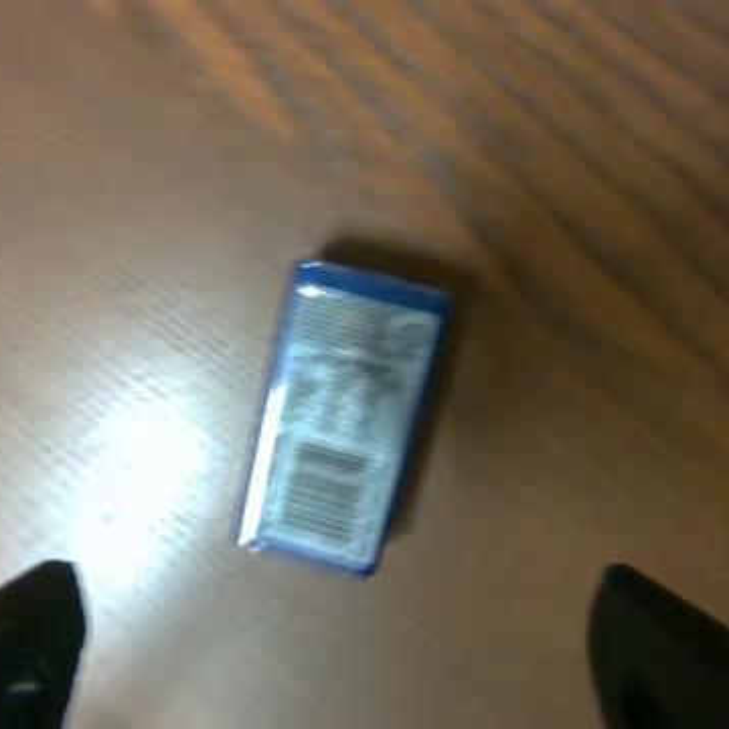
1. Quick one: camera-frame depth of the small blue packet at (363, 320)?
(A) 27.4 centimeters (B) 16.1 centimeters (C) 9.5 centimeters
(B)
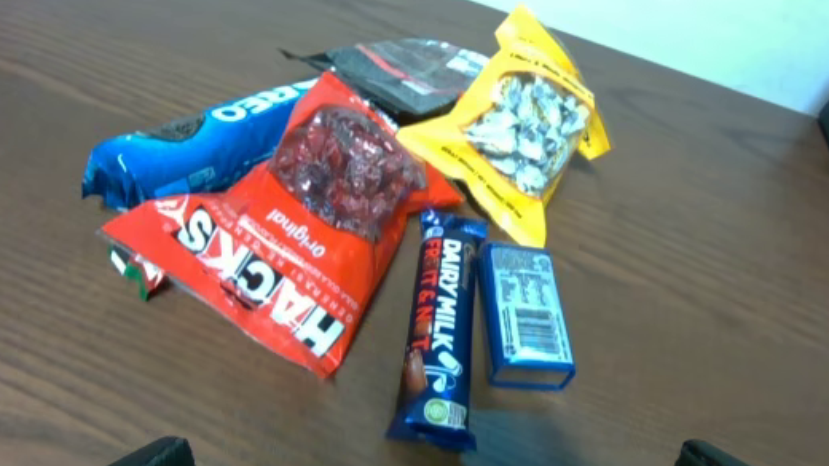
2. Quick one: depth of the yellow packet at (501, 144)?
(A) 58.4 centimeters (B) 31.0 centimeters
(B)
